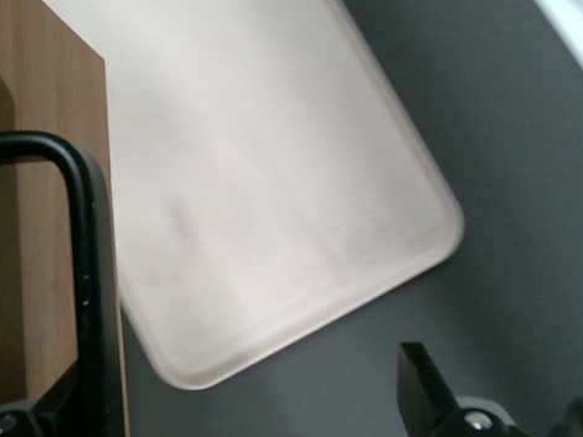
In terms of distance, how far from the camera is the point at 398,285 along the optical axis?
387 mm

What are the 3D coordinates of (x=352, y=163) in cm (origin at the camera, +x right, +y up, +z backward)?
(5.0, 4.5, -38.9)

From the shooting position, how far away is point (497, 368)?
0.38 metres

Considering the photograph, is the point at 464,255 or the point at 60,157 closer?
the point at 60,157

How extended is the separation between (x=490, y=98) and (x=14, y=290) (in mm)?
369

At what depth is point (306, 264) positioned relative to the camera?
0.39m

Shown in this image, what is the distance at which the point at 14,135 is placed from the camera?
13.4cm

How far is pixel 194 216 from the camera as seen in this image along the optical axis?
391mm

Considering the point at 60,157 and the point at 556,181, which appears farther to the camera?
the point at 556,181

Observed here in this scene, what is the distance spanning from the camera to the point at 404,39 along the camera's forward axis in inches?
15.37

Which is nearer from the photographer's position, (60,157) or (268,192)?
(60,157)

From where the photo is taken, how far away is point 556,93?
387mm

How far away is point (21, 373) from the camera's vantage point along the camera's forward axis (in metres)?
0.14

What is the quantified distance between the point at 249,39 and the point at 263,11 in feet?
0.09

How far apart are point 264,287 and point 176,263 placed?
7.5cm

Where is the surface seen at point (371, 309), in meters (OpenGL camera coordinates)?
(0.064, -0.073, -0.387)

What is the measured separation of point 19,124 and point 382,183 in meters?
0.28

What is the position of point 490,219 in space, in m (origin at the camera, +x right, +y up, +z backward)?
(0.161, 0.000, -0.386)

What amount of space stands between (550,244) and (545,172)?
5.9 cm

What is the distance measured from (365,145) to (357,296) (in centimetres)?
12.3

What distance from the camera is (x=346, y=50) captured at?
391 millimetres
